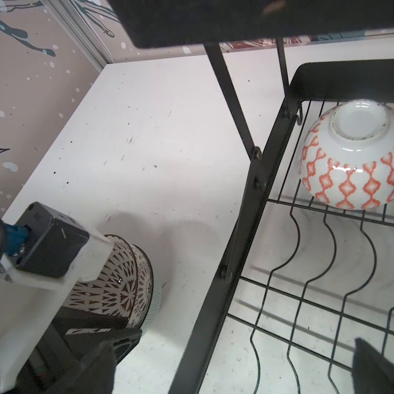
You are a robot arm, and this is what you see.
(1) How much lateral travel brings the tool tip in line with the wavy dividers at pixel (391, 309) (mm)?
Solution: right: 133
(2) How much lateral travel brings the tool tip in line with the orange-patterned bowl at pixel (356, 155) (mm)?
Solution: right: 109
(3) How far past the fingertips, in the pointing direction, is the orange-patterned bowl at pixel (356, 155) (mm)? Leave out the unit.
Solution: 158
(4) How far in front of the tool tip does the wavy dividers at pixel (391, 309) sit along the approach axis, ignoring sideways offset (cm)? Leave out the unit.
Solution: 9
